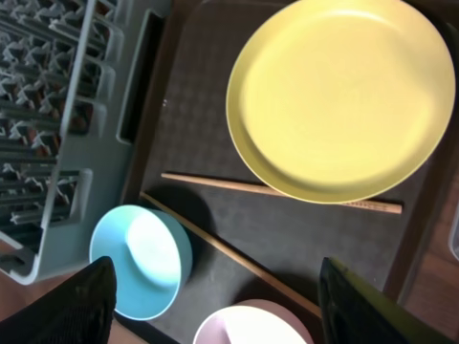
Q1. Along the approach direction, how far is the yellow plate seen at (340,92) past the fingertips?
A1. About 0.21 m.

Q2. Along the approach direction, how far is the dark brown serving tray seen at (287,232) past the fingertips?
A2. About 0.18 m.

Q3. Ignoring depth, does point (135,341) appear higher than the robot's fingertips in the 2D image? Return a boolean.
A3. False.

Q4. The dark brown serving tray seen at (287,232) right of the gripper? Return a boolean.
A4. True

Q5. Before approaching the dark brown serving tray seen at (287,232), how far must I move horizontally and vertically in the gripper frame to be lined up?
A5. Right: 0.07 m and down: 0.11 m.

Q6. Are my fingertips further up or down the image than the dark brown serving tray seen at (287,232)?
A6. Down.

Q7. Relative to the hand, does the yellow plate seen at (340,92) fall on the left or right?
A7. Right.

